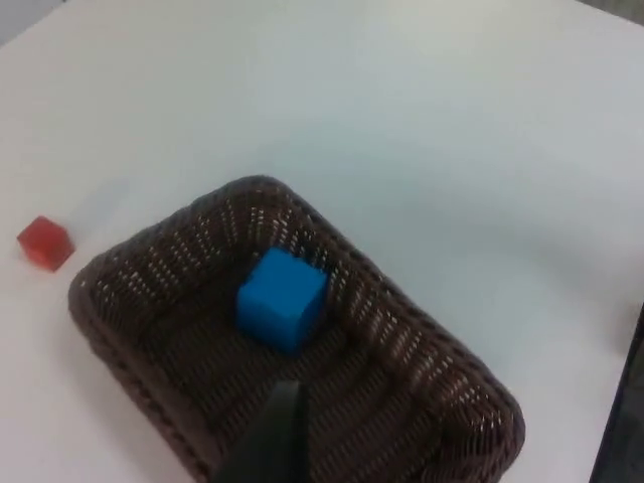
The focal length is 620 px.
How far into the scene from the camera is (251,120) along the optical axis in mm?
640

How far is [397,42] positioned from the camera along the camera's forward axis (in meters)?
0.731

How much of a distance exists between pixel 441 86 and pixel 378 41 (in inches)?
3.88

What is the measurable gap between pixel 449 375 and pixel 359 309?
0.086 metres

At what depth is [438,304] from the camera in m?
0.527

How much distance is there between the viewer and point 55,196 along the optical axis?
0.567 metres

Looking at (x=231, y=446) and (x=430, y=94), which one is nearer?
(x=231, y=446)

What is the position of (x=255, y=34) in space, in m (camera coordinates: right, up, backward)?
(-0.082, 0.254, -0.722)

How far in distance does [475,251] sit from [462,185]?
7.9cm

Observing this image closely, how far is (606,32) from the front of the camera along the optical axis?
770mm

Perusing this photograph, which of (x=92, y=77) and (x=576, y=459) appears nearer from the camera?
(x=576, y=459)

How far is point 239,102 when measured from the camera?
25.77 inches

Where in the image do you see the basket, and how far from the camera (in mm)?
(152,332), 483 mm

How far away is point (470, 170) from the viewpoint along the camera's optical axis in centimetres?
62.0

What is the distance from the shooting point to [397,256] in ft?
1.813

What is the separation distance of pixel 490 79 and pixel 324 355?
400 mm

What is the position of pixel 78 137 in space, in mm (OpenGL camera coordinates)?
(-242, 113, -611)

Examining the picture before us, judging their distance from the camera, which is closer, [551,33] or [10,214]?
[10,214]
